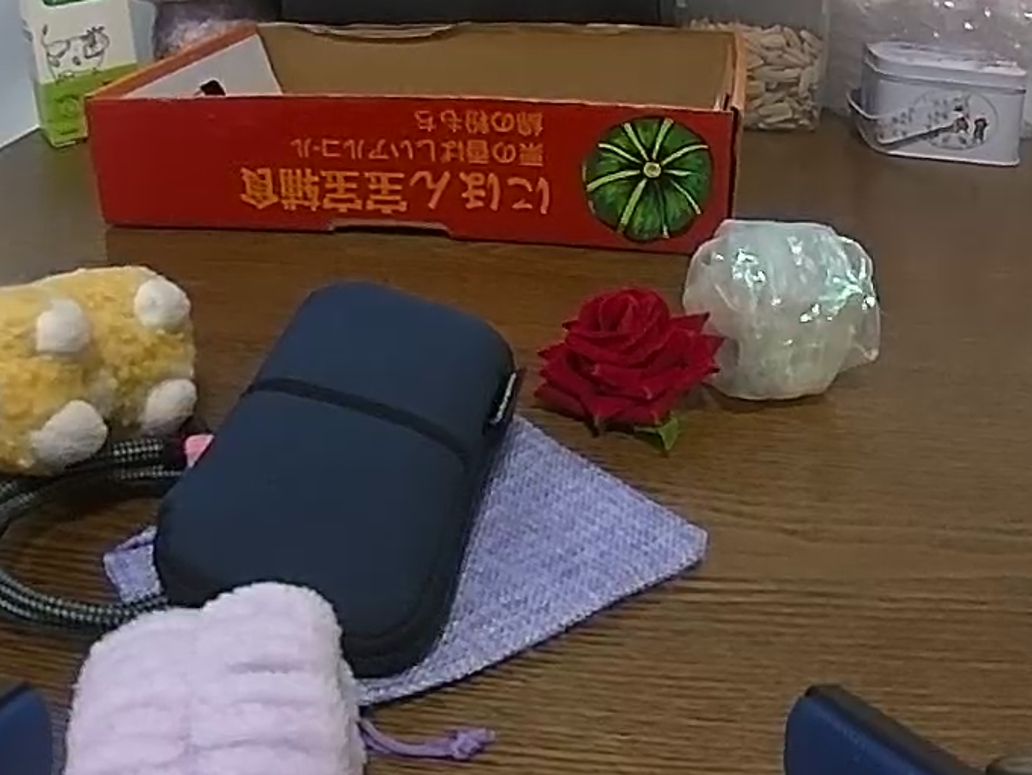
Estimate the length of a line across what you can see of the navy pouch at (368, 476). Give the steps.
Actual size ≈ 7.0 cm
Opposite edges: (226, 420), (472, 518)
Size in pixels = √((472 - 226)² + (518 - 420)²) = 265 px
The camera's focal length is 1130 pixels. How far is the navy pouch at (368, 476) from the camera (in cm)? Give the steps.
Distance from the camera = focal length · actual size / size in pixels = 1130 · 7.0 / 265 = 29.8 cm
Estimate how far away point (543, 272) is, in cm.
49.6
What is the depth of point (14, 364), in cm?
29.8
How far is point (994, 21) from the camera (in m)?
0.68
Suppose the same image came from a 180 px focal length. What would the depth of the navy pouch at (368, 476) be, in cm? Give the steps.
Distance from the camera = focal length · actual size / size in pixels = 180 · 7.0 / 265 = 4.8 cm
